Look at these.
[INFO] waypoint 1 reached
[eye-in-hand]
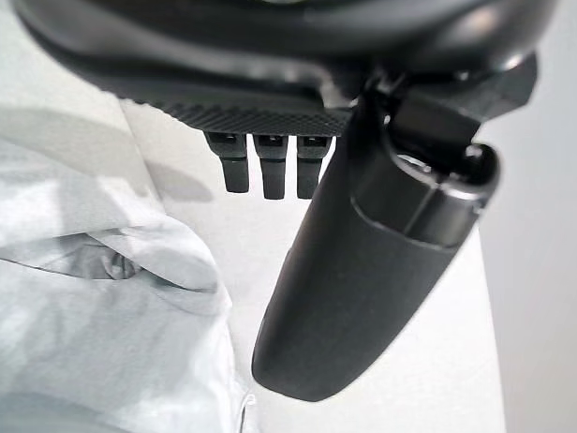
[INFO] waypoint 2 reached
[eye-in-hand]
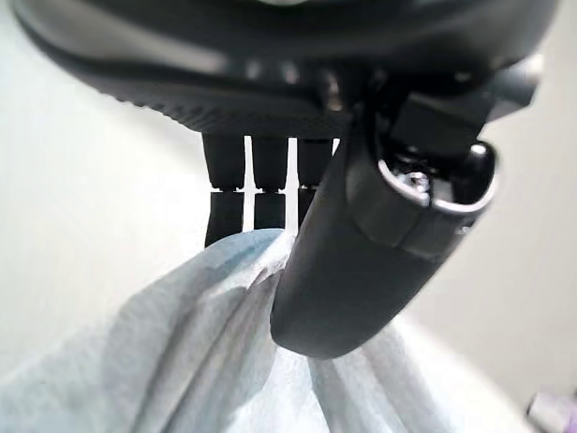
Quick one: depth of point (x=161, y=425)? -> 5.5 in
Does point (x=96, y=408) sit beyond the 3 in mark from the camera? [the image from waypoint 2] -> Yes
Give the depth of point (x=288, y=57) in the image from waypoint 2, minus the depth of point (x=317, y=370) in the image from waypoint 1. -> -1.4 in
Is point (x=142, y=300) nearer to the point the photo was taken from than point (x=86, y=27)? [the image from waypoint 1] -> No
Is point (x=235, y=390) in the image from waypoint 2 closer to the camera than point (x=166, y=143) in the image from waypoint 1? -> Yes
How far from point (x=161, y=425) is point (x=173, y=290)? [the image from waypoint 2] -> 2.7 in
